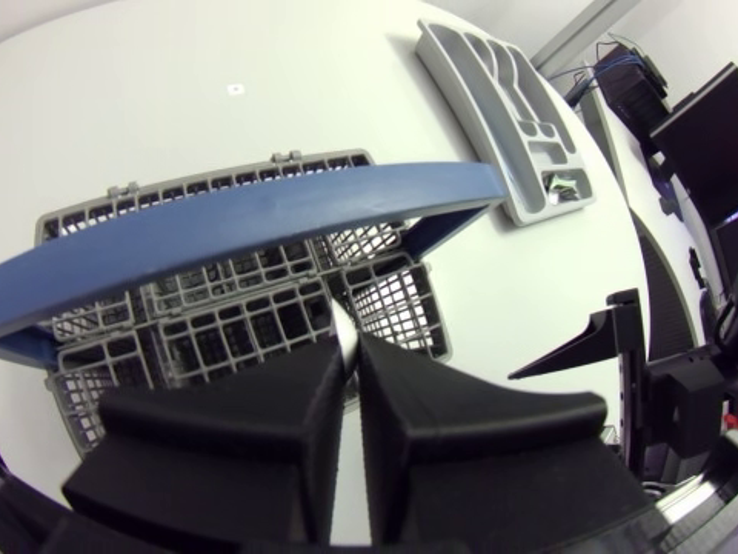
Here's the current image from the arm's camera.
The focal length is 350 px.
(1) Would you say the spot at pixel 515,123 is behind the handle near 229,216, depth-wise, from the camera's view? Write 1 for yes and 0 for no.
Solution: 1
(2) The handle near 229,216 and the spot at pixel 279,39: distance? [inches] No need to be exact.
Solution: 17 in
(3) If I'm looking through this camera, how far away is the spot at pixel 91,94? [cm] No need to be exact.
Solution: 25 cm
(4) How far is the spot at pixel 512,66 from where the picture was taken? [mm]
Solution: 536 mm
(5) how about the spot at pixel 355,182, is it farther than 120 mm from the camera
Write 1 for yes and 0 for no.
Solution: 0
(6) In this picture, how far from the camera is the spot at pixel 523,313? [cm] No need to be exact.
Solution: 41 cm
